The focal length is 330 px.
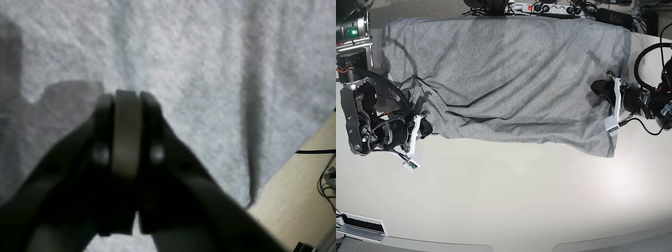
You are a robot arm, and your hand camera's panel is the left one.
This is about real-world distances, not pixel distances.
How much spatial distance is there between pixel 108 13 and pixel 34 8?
3.2cm

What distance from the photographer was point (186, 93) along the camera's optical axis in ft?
0.599

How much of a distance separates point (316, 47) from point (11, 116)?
18.8 centimetres

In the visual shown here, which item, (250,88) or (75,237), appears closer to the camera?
(75,237)

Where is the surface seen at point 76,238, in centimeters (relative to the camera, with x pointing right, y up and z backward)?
(-2.6, -3.2, -9.0)

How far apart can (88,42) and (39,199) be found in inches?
3.63

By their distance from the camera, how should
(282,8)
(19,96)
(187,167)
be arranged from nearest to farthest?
(187,167) → (19,96) → (282,8)

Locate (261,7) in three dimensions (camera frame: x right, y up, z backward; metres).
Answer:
(0.050, 0.064, -0.191)

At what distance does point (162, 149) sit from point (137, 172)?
0.010 metres

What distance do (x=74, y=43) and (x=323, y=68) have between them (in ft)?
0.558

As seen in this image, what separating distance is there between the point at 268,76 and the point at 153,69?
7.8cm

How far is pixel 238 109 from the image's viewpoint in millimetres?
206

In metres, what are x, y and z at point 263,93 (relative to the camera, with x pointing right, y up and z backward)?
(0.057, 0.020, -0.212)

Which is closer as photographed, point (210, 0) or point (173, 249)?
point (173, 249)

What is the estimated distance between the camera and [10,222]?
6.5 cm

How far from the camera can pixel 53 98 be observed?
143 mm

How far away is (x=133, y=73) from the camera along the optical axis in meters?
0.162

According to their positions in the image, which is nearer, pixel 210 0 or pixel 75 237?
pixel 75 237

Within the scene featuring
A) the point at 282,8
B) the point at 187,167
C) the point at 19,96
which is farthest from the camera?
the point at 282,8

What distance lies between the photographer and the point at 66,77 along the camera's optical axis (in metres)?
0.144

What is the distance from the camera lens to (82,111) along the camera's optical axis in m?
0.151

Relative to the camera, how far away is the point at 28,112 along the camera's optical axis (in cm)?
13.9

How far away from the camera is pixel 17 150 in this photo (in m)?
0.142
